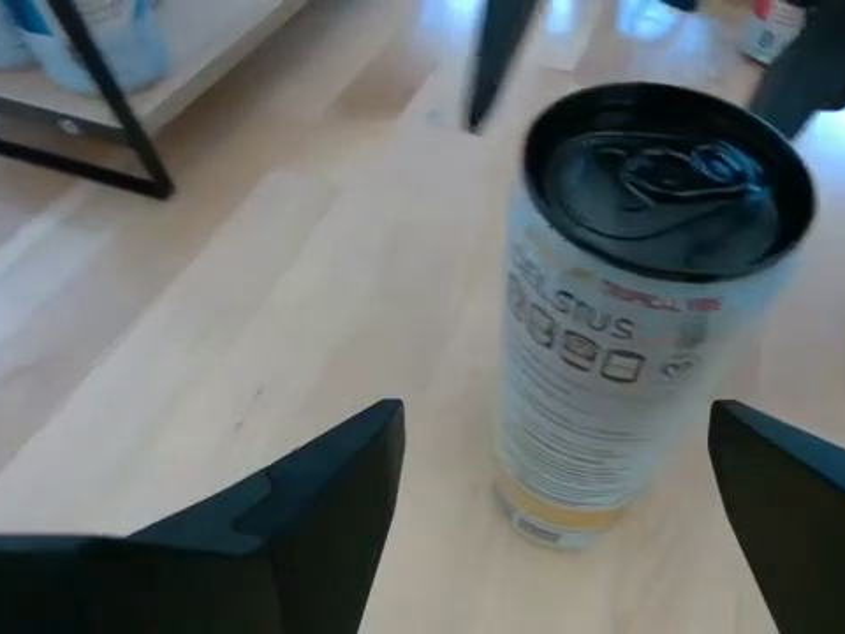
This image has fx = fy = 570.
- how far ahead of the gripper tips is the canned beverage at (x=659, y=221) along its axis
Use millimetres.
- 7 mm
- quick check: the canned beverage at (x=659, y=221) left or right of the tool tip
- right
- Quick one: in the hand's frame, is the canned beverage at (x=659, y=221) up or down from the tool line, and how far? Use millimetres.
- 37 mm up
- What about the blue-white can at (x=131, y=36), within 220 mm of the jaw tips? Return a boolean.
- false
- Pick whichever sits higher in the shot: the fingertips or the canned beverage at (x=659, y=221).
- the canned beverage at (x=659, y=221)
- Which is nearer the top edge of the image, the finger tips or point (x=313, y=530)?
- the finger tips
